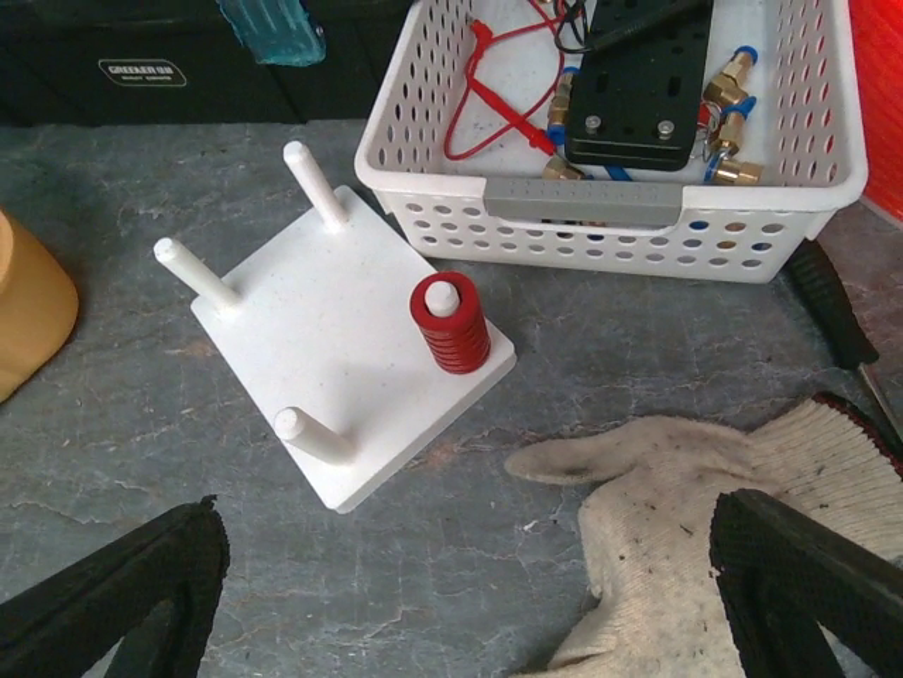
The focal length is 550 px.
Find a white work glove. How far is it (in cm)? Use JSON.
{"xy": [656, 622], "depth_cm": 19.5}
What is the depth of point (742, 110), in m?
0.309
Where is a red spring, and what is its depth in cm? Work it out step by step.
Position in the image: (459, 338)
Edges: (423, 333), (481, 313)
Span in the image = √((481 − 423)² + (333 − 313)²) = 61 px
Actual span ≈ 2.5 cm
Depth = focal length × actual span / span in the image = 550 × 2.5 / 61 = 22.5 cm
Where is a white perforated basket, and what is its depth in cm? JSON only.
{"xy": [731, 233], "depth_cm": 23.9}
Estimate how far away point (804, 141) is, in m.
0.253
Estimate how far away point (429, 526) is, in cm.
25.8
